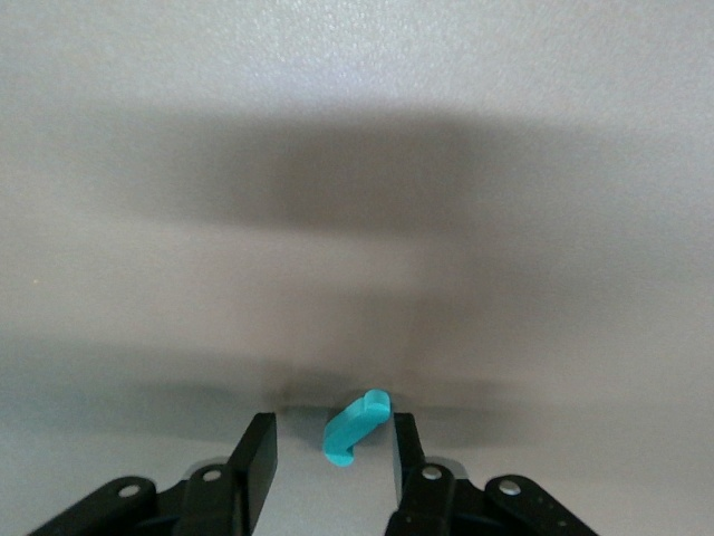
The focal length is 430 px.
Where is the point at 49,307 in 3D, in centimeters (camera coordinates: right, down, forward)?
(-10.5, 1.2, 14.5)

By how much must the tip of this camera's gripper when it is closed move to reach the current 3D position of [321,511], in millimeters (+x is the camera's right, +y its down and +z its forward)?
(-6, 38, 15)

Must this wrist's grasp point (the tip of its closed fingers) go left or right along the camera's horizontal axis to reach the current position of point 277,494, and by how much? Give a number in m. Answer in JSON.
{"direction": "left", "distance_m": 0.024}

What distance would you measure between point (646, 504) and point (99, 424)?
219 millimetres

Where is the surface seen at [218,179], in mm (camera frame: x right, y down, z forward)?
(-42, -28, 127)

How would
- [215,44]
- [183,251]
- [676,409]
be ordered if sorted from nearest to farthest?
1. [215,44]
2. [183,251]
3. [676,409]

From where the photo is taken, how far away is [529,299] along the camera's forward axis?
140 millimetres

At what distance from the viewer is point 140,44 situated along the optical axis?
11.4cm

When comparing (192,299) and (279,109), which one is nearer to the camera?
(279,109)

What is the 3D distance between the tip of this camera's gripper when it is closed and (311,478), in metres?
0.023

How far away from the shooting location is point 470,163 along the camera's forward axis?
0.124m

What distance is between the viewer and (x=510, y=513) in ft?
0.322

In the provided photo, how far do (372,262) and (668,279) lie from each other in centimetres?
9.5

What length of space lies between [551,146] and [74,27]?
133 mm

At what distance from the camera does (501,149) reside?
123mm

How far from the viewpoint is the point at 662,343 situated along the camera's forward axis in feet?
0.479

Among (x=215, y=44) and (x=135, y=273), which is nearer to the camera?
(x=215, y=44)

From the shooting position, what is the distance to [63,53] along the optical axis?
11.5 cm

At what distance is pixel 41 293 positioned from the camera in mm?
143

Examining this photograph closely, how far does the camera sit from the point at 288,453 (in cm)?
16.8

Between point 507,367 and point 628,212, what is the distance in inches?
2.48

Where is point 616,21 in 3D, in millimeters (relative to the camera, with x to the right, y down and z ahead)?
(66, -64, 110)

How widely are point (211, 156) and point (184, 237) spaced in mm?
27

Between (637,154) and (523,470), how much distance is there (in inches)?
4.79

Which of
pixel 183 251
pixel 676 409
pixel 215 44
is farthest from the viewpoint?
pixel 676 409

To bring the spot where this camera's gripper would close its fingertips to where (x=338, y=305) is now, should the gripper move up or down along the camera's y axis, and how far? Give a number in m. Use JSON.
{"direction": "up", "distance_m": 0.052}

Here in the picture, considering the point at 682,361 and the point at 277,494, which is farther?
the point at 277,494
